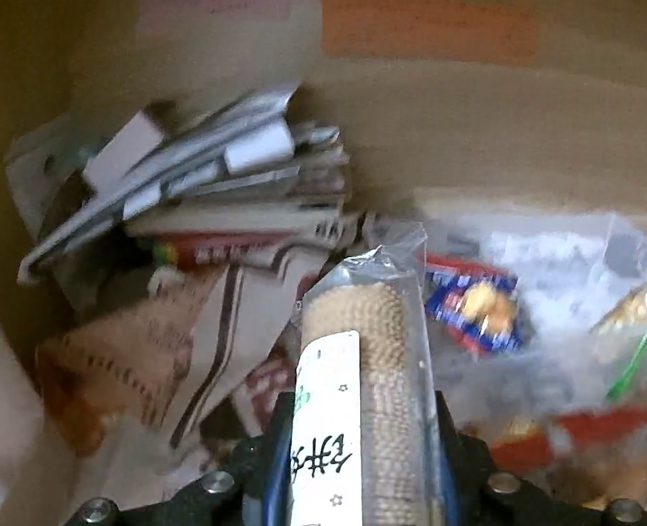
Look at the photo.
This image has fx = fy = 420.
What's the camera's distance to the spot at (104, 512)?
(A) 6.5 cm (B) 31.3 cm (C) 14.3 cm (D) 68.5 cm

(A)

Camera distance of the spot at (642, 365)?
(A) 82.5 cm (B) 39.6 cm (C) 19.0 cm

(C)

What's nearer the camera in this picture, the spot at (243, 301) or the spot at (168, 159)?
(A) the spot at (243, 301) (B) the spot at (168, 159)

(B)

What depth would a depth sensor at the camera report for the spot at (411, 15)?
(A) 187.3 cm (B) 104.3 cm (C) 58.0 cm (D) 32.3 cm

(D)

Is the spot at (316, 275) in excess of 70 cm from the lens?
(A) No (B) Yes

(A)

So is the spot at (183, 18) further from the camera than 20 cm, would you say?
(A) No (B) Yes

(B)

